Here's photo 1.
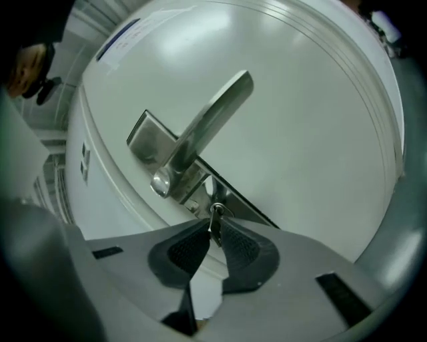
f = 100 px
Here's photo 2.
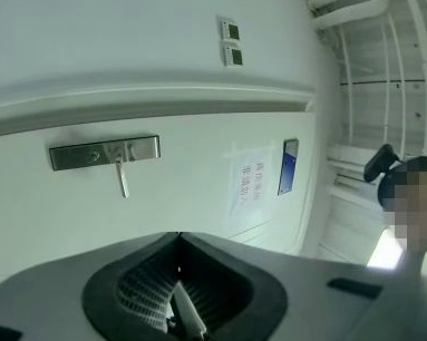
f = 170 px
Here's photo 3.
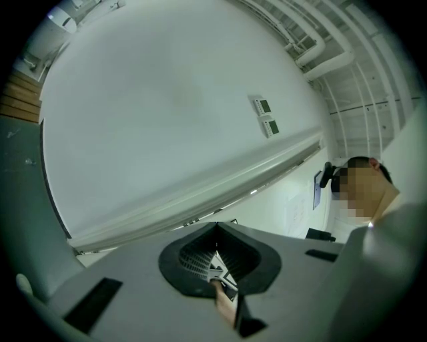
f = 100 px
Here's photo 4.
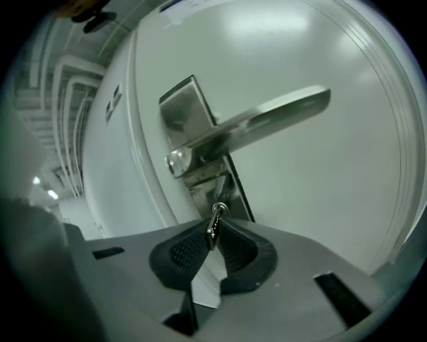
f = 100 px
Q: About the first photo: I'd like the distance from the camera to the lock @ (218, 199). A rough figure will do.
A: ~14 cm
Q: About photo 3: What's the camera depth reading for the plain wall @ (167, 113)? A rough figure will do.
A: ~34 cm
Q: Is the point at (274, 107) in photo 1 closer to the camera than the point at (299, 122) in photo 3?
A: yes
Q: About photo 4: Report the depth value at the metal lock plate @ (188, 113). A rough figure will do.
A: ~13 cm
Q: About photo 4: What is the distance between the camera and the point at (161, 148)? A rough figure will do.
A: ~16 cm
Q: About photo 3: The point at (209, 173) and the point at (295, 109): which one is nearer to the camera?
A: the point at (209, 173)
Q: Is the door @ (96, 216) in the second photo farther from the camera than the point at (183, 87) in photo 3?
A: yes
